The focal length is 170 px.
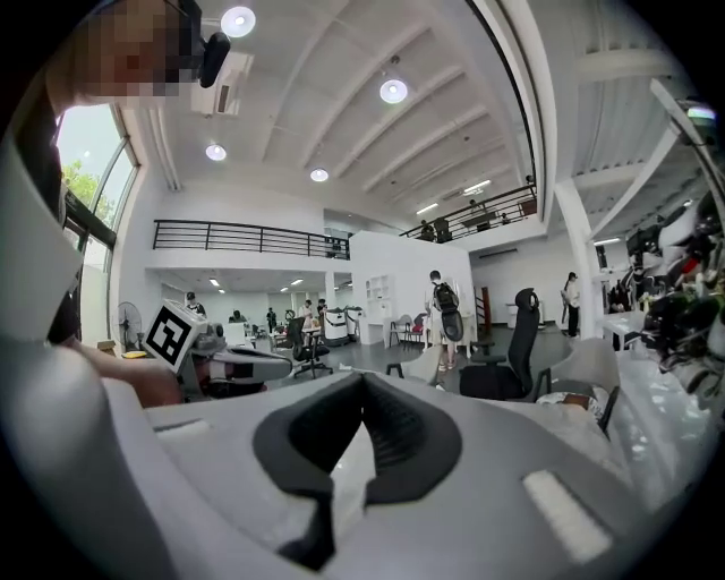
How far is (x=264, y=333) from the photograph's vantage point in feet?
21.144

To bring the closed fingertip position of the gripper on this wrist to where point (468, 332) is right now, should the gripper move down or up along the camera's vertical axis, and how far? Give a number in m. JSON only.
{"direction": "down", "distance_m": 0.795}

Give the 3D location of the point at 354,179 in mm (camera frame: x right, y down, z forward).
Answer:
(-433, -4682, 6622)

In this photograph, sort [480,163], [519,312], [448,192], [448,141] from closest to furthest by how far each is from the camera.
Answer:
[519,312] → [448,141] → [480,163] → [448,192]

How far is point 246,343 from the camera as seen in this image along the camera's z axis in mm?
1861

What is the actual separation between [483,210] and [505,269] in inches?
76.35

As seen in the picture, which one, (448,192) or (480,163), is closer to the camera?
(480,163)

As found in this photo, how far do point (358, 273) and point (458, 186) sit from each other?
6125 mm

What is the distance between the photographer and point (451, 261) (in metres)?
3.552

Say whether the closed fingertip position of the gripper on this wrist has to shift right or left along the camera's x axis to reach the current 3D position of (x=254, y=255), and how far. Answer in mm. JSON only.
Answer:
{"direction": "left", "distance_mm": 3136}

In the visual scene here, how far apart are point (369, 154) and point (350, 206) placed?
7.343 feet

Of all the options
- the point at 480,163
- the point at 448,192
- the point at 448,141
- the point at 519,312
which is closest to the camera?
the point at 519,312

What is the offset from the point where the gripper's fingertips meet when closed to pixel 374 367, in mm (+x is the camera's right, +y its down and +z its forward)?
(194, 1389, 2811)

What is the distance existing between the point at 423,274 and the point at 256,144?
6.362 meters

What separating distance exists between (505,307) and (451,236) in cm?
289.6

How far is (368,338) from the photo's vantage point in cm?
467.7

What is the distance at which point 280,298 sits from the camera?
6.929m

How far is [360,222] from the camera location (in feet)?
25.490

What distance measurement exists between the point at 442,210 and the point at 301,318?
8.145 m

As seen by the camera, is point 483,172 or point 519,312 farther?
point 483,172

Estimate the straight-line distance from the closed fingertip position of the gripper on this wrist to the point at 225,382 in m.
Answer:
0.211

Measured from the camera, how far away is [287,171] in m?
5.244

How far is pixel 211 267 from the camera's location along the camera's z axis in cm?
362.1

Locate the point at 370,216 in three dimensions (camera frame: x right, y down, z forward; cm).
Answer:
(31.9, -327.5, 749.6)

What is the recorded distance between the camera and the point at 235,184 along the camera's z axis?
13.555 feet

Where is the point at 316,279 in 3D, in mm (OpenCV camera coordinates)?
(-1782, -331, 6263)

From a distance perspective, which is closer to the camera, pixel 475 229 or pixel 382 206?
pixel 475 229
